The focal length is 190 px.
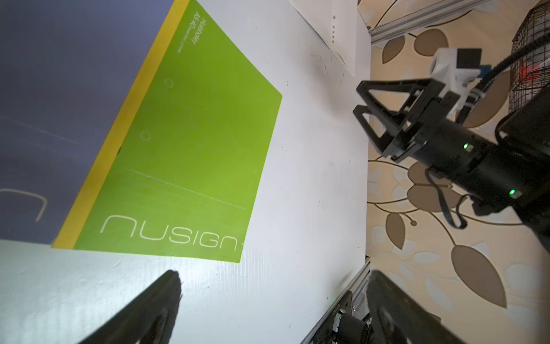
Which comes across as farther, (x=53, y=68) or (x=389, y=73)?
(x=389, y=73)

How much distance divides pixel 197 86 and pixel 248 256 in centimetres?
18.9

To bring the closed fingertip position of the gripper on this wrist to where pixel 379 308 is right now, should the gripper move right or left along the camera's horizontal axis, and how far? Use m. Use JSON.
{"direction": "right", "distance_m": 0.046}

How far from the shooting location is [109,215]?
5.36 inches

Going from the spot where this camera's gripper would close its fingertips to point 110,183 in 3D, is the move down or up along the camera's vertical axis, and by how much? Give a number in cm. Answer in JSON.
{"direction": "up", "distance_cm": 4.2}

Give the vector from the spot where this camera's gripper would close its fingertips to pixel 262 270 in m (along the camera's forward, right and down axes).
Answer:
(0.164, -0.017, 0.075)

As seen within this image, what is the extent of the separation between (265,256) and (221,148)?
0.496ft

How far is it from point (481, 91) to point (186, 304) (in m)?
0.415

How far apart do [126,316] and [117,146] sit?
11.5cm

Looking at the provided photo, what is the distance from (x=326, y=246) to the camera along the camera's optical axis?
16.15 inches

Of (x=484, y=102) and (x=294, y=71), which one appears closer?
(x=294, y=71)

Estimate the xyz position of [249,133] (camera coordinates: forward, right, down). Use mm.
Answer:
(236, -30, -43)

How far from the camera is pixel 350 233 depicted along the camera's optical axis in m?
0.519

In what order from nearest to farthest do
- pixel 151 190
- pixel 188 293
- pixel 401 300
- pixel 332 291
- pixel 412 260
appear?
pixel 401 300 < pixel 151 190 < pixel 188 293 < pixel 332 291 < pixel 412 260

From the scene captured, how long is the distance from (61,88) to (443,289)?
85.4 cm

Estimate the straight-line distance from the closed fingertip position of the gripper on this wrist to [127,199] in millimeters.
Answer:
125

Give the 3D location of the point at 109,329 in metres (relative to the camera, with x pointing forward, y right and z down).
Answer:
(0.061, -0.053, 0.047)

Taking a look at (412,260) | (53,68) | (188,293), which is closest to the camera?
(53,68)

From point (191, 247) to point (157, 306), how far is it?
0.370ft

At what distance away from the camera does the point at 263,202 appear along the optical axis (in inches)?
10.12

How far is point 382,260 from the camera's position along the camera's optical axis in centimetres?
66.3

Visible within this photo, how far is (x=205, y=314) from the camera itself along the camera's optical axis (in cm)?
19.6

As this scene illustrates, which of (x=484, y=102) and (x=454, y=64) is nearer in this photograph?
(x=454, y=64)

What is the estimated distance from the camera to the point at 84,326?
0.129 metres

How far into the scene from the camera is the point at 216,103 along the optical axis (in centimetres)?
20.0

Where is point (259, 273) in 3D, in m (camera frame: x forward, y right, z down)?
(0.254, -0.021, 0.126)

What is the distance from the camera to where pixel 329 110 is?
402 mm
